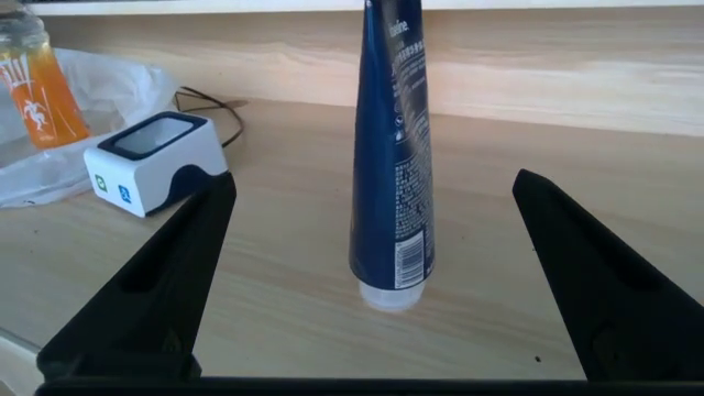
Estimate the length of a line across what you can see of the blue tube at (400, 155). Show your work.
True span ≈ 4.2 cm
Opposite edges: (354, 155), (431, 155)
Apparent span = 431 − 354 = 77 px
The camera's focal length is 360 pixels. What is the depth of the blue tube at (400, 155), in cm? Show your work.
Distance from the camera = focal length × true span / apparent span = 360 × 4.2 / 77 = 19.6 cm
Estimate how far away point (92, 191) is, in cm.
42.0
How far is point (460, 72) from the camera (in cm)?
53.1
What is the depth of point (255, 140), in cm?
53.7
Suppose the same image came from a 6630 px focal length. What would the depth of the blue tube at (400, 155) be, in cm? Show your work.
Distance from the camera = focal length × true span / apparent span = 6630 × 4.2 / 77 = 361.6 cm
